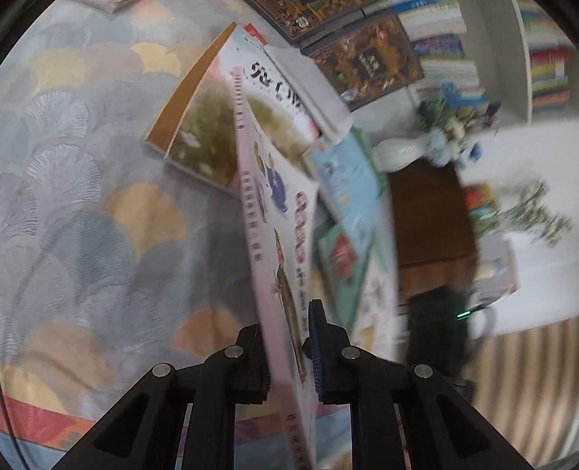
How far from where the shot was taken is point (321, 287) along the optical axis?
240 mm

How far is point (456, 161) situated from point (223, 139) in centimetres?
71.8

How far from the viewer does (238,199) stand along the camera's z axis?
178 mm

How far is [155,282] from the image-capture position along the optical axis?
115 mm

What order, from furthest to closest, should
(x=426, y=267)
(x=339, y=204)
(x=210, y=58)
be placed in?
(x=426, y=267)
(x=339, y=204)
(x=210, y=58)

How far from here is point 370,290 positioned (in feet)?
1.11

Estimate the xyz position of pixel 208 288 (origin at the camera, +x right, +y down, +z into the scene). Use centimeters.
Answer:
(-5.2, 3.4, 14.2)

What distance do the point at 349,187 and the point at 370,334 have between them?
0.22m

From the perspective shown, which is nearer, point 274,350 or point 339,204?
point 274,350

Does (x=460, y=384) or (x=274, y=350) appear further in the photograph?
(x=460, y=384)

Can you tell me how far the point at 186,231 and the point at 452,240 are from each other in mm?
627

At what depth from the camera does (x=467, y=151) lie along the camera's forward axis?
52.2 centimetres

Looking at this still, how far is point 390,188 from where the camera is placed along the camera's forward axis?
70.6cm

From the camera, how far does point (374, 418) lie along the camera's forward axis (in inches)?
1.74

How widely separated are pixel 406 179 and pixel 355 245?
0.50 m

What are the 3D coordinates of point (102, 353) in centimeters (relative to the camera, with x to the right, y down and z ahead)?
(-9.4, 5.8, 8.0)

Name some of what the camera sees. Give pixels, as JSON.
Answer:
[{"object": "storybook", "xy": [279, 235]}]

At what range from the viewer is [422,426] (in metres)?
0.04
